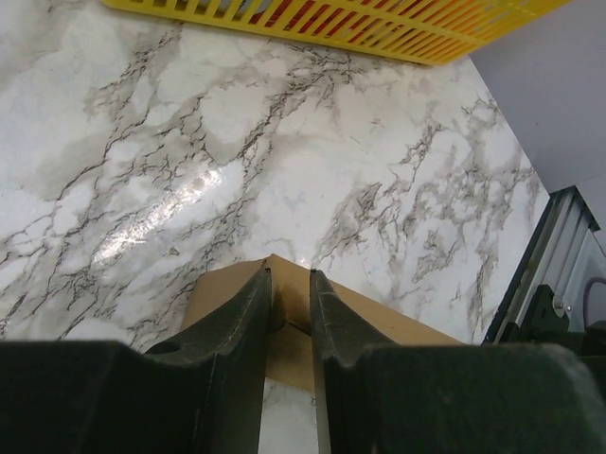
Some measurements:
closest between the point at (491,192) and the point at (245,64) = the point at (245,64)
the point at (491,192) → the point at (34,56) length = 478 mm
the point at (34,56) distance to camera = 221 mm
depth to the point at (538,323) = 455 mm
measured distance the point at (245,64) to the point at (223,111) = 51 mm
real distance the point at (400,102) to the point at (325,267) = 218 mm
the point at (400,102) observed depth = 407 mm
